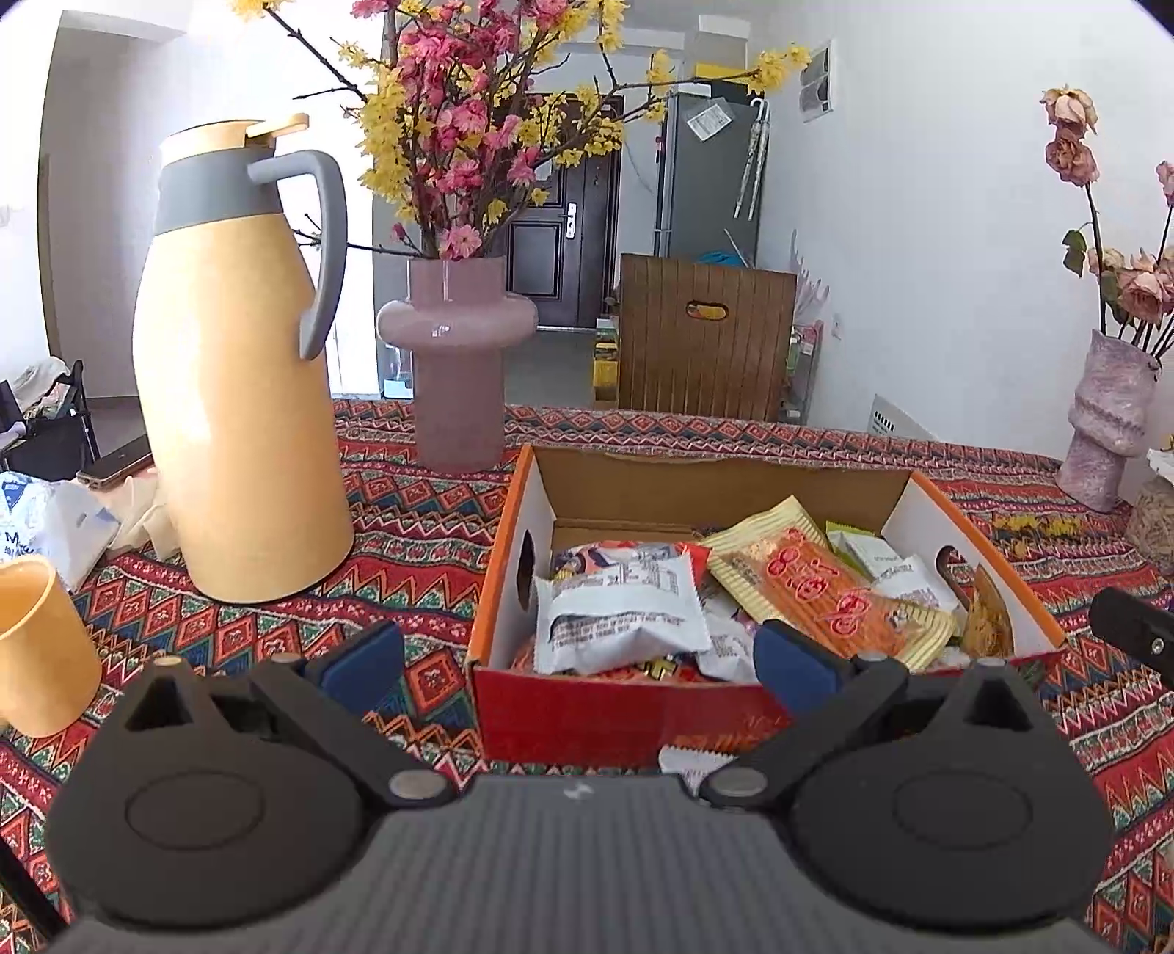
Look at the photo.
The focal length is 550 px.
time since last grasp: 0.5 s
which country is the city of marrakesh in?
marrakesh is in morocco.

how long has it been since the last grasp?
0.5 s

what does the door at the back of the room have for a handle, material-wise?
looks like shiny metal

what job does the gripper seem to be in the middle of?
sorting or picking up packaged snacks

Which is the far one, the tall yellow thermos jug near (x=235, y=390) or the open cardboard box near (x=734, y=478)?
The open cardboard box

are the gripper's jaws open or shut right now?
the gripper is open.

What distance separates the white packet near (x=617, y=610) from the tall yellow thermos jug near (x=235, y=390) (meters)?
0.24 m

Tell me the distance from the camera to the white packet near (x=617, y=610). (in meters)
0.23 m

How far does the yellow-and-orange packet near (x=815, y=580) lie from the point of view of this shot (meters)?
0.31 m

